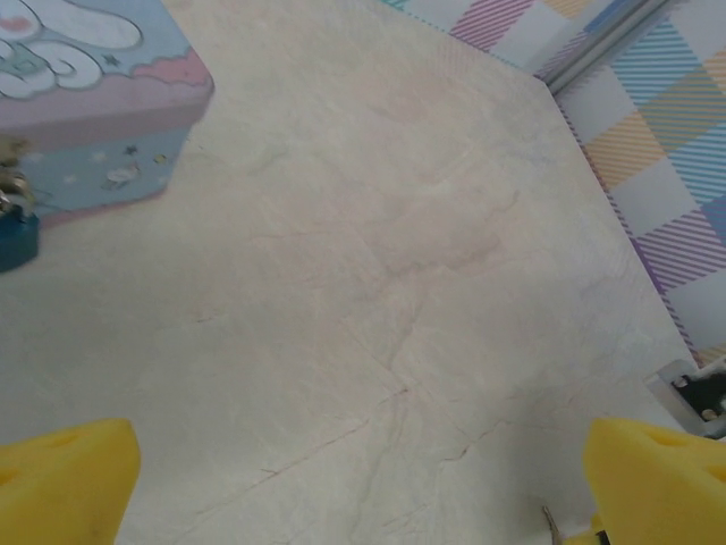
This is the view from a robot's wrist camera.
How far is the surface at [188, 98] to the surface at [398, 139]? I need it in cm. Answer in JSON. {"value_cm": 24.3}
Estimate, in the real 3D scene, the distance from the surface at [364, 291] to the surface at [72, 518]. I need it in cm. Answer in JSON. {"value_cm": 22.3}
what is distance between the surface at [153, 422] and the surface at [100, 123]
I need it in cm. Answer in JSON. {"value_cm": 12.0}
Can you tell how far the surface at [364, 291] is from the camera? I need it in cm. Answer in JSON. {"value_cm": 28.8}
